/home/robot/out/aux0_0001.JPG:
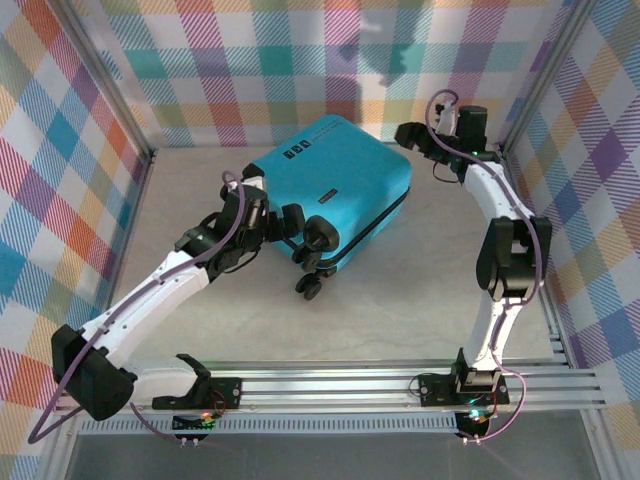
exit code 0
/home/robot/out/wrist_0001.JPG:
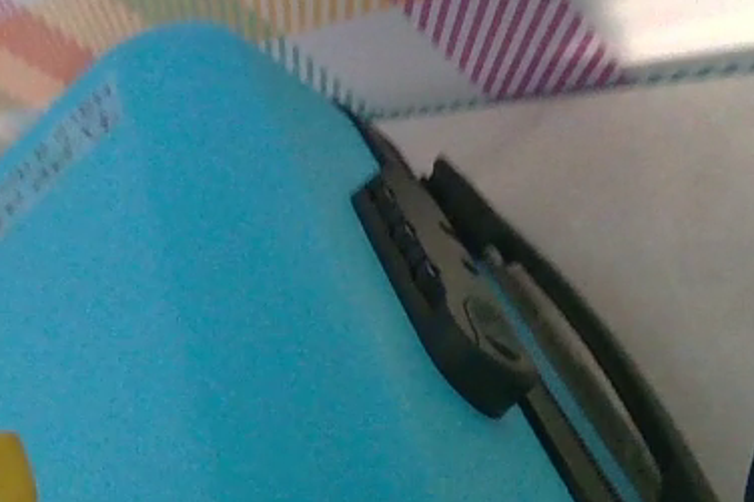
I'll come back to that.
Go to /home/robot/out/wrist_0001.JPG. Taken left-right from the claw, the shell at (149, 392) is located 5.0cm to the left.
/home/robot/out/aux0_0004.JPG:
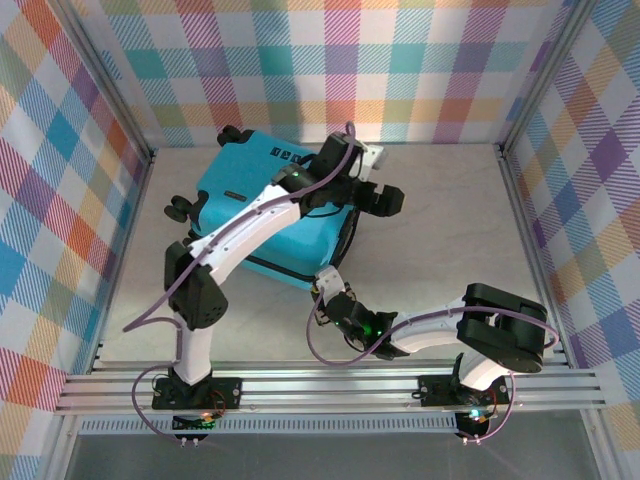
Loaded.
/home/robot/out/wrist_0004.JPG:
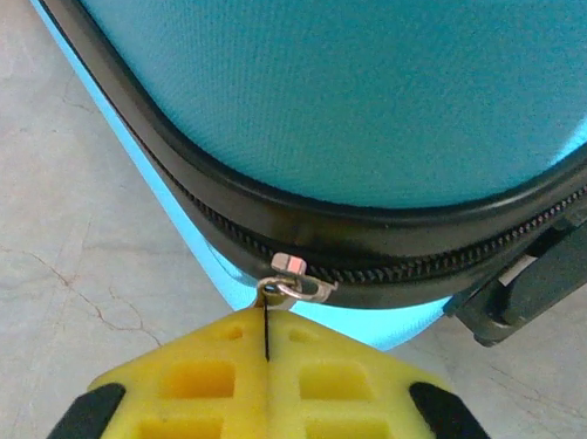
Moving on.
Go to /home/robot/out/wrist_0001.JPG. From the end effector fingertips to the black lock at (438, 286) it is 9.3cm.
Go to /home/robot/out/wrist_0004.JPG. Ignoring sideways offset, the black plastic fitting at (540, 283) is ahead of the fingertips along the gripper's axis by 1.7cm.
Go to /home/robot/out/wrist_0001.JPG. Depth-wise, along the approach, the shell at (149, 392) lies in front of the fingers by 6.0cm.
